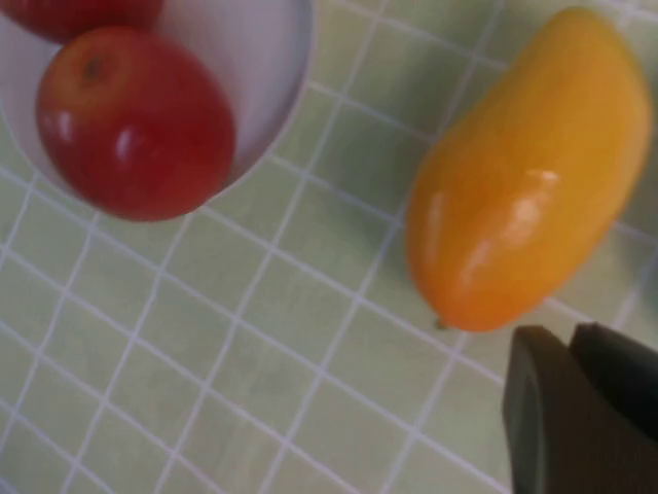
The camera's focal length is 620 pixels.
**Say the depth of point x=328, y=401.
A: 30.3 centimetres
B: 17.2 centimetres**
A

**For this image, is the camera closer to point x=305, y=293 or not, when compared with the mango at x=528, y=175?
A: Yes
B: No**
B

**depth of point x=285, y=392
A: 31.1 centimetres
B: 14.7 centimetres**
A

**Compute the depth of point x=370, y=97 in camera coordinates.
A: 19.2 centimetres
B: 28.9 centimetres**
B

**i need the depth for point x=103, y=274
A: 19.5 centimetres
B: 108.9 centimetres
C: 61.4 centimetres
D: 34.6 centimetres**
D

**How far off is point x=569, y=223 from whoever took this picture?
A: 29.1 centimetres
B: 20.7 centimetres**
B

